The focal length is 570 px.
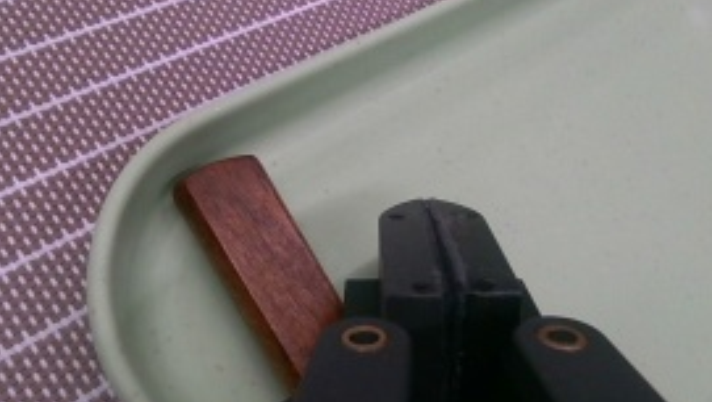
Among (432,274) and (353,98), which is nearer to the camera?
(432,274)

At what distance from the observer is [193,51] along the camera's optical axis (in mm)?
124

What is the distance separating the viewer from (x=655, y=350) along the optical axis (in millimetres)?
123

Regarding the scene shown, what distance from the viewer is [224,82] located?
12.3cm

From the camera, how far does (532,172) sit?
13.4cm

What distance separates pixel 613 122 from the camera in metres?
0.149

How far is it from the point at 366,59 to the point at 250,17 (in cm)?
3.0

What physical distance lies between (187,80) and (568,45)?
10.0 cm

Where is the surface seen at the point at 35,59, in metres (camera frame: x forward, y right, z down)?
(0.113, -0.062, -0.027)

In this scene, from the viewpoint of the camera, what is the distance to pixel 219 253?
9.5 cm

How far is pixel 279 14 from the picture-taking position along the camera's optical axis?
0.135m

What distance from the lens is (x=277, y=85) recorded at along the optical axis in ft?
0.357

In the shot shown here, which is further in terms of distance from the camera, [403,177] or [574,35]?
[574,35]

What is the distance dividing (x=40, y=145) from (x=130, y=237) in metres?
0.030

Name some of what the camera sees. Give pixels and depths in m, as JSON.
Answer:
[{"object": "tray", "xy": [663, 190], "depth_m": 0.144}, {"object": "brown wooden handle", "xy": [250, 245], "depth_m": 0.095}]

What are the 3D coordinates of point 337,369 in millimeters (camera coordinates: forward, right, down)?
(65, -2, 20)

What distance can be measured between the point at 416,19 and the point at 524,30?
0.041 metres

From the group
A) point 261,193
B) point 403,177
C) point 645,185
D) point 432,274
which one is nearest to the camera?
point 432,274
